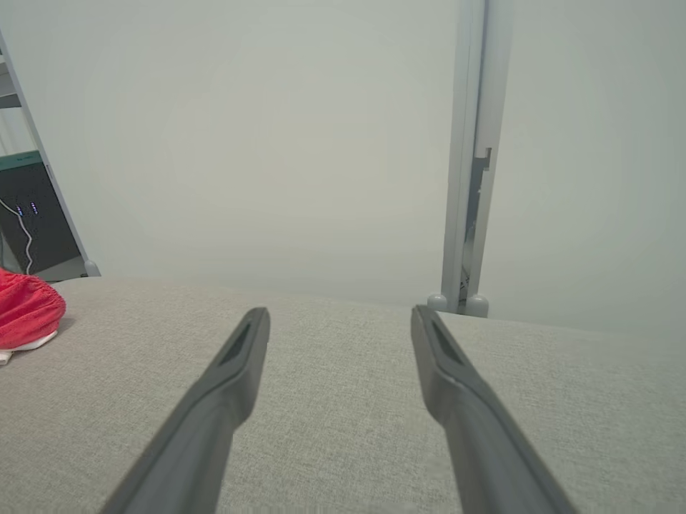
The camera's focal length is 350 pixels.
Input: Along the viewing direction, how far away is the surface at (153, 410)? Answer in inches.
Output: about 10.1 in
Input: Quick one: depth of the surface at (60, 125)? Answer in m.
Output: about 0.824 m
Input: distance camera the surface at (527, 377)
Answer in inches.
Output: about 10.9 in
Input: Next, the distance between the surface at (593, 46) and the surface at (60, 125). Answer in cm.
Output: about 105.4 cm
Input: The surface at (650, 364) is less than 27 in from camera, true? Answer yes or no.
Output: yes
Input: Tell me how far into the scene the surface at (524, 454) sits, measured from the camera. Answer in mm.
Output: about 60 mm
